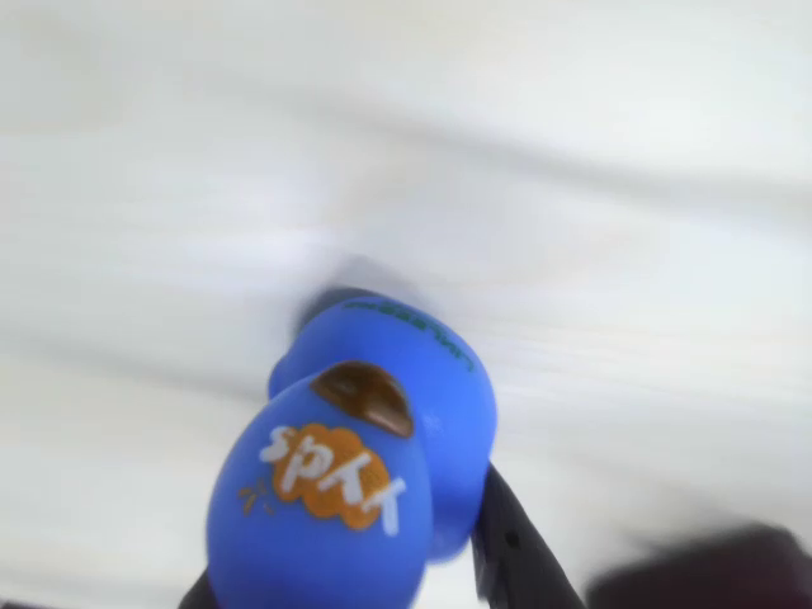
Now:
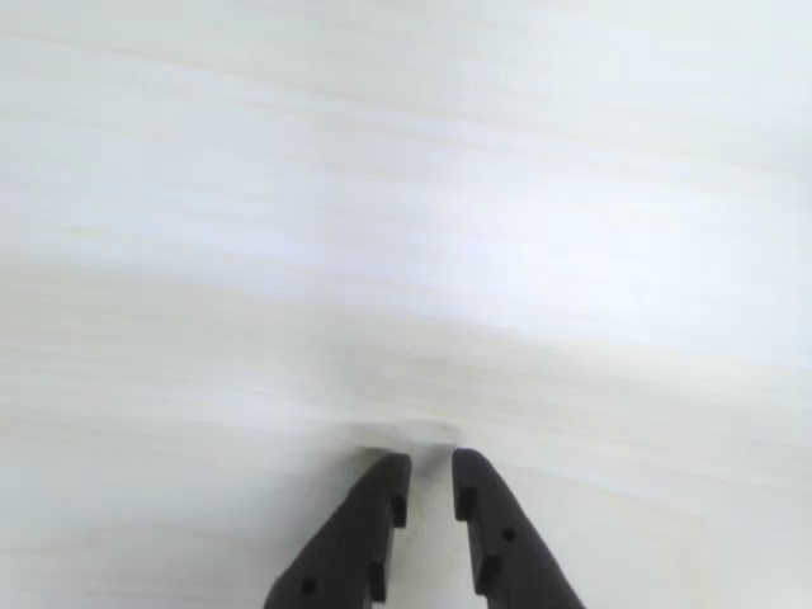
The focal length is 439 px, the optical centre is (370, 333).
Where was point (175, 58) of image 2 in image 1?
out of view
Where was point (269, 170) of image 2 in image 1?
out of view
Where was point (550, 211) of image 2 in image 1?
out of view
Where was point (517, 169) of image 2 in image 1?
out of view
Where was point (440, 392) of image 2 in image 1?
out of view
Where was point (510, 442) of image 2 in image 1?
out of view
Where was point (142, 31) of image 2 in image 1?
out of view
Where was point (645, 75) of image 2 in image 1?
out of view
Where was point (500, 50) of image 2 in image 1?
out of view
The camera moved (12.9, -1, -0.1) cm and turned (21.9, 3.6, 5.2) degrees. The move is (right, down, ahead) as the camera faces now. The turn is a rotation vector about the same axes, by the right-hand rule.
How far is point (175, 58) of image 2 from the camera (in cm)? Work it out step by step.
Same point in image 1: out of view, so can't triangulate
Depth ≈ 12.0 cm
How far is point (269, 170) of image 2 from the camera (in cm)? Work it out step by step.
Same point in image 1: out of view, so can't triangulate
Depth ≈ 12.1 cm
